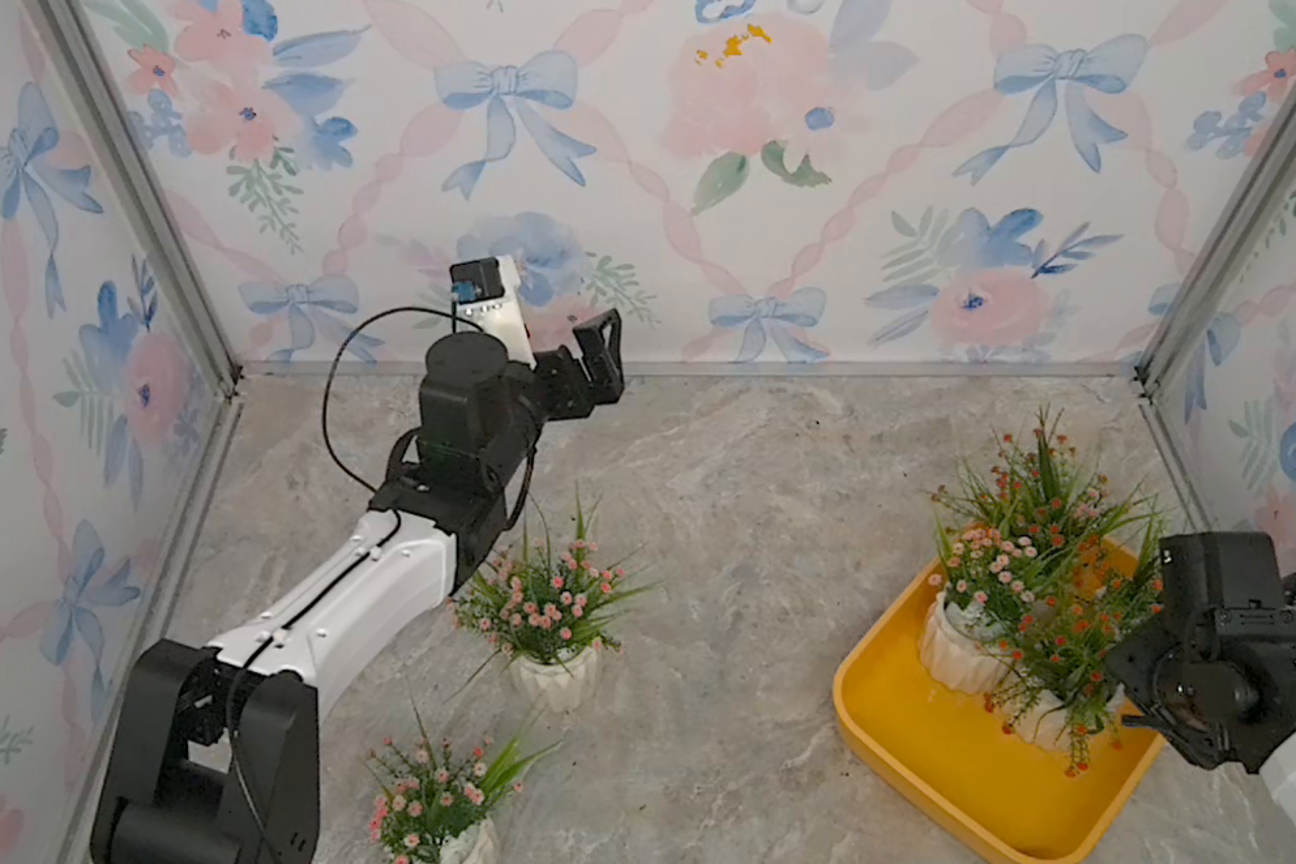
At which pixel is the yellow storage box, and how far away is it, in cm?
(982, 777), 82.4 cm
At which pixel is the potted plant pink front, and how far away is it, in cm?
(426, 788), 74.6 cm
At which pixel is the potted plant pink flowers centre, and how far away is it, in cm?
(543, 606), 84.1 cm
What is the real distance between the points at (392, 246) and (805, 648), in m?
0.645
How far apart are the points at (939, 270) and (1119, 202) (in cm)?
20.1
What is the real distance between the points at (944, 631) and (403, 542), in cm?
53.6
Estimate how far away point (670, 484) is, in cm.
111.7
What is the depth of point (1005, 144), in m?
1.031
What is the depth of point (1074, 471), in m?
0.926
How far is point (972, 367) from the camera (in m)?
1.266
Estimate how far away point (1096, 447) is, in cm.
115.8
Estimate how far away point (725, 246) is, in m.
1.127
